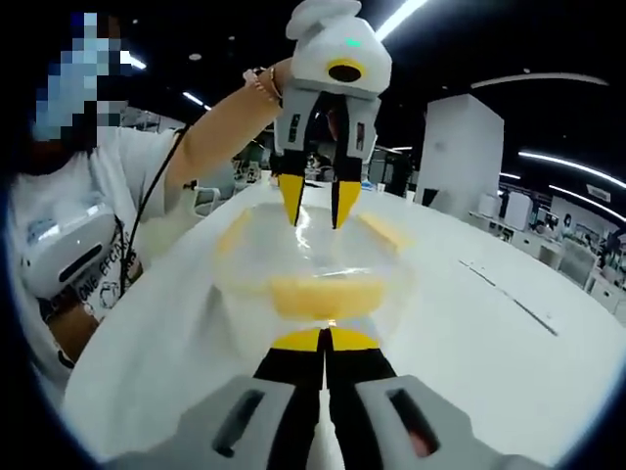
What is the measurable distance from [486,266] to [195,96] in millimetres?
5491

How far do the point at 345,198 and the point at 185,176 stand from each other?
26.3cm

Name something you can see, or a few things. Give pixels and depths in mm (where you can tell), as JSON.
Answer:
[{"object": "yellow latch", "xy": [318, 292]}, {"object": "box", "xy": [313, 264], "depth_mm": 293}]

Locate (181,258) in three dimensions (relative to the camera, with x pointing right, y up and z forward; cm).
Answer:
(-20.5, -2.8, 24.4)

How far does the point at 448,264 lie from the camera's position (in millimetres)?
366

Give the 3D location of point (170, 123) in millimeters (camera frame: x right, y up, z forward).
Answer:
(-3892, 2916, 3507)

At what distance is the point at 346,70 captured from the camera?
0.111 m

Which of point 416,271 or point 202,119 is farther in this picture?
point 416,271

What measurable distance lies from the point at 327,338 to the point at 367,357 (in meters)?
0.030

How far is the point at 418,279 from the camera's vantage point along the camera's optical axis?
0.964 feet

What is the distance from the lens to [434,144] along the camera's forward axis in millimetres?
2928

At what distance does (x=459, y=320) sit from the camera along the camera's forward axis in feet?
0.645

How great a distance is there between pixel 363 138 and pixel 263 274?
0.637 ft

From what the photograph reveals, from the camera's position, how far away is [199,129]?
0.711ft

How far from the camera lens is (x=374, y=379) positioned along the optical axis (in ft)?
0.203

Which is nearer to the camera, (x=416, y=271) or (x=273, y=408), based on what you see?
(x=273, y=408)

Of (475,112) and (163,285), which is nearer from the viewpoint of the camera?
(163,285)

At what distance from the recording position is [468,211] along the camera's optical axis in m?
2.572
